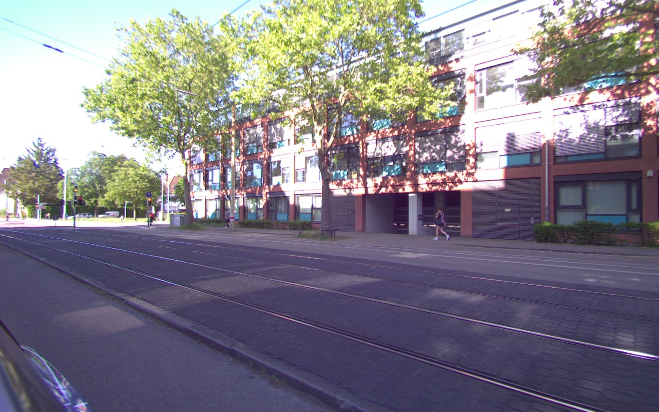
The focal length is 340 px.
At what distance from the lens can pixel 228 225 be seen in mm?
33360

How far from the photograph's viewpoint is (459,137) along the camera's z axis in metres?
20.1

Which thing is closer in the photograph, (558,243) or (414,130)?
(558,243)

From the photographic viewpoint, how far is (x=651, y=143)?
14496mm

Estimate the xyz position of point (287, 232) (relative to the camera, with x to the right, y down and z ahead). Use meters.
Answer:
(-2.68, 1.97, 24.79)

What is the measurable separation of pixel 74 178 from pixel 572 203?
78.5m

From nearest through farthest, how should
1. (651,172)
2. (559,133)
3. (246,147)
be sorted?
(651,172)
(559,133)
(246,147)

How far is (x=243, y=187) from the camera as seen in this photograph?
3438 centimetres

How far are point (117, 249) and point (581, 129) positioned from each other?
68.1ft

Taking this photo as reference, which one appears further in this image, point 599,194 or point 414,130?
point 414,130

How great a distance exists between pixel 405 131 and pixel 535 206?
28.5 ft

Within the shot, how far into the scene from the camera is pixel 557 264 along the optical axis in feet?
32.2

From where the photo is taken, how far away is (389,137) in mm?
23120

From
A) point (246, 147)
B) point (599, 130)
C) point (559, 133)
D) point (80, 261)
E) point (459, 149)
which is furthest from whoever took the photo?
point (246, 147)

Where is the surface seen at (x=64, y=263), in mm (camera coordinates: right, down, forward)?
(-6923, 1526, 9122)

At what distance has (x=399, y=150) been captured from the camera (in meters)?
22.7

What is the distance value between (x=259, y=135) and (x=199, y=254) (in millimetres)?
23721

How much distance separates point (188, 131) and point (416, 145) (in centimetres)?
2117

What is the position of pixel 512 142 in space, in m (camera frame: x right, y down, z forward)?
(10.00, -3.23, 18.17)

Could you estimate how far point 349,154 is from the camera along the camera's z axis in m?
25.7

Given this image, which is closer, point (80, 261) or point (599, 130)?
point (80, 261)

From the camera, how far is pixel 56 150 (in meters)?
79.8

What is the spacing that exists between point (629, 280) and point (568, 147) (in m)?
11.8
